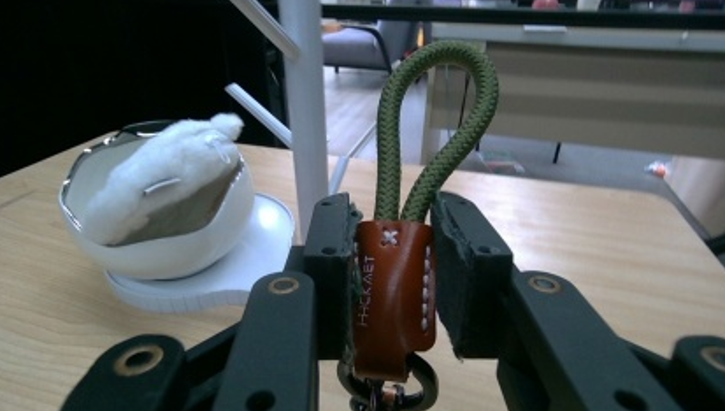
Q: I need to know which of the spot at pixel (388, 313) and the spot at pixel (531, 97) is farther from the camera.
A: spot at pixel (531, 97)
Q: How far off is the spot at pixel (51, 273) from whoever took this picture? (in inches) Leave out the unit.
A: 13
Q: Okay, the key strap near (394, 285) versus the spot at pixel (9, 194): which one's closer to the camera?
A: key strap near (394, 285)
Q: Find the depth of the spot at pixel (645, 50). (in inches) Leave out the unit.
A: 49
Q: What's the camera depth reading for the spot at pixel (704, 62)? (in inches) Leave out the unit.
A: 49
Q: what's the real distance the key strap near (394, 285) to the spot at pixel (704, 62)
(in inches) Leave out the unit.
A: 66
Q: distance the spot at pixel (51, 273) and the spot at pixel (531, 97)
(in inches) Leave out the unit.
A: 58
Q: How far does the spot at pixel (222, 44) lie from the point of view of this shot? (in inches) Leave out the unit.
A: 52
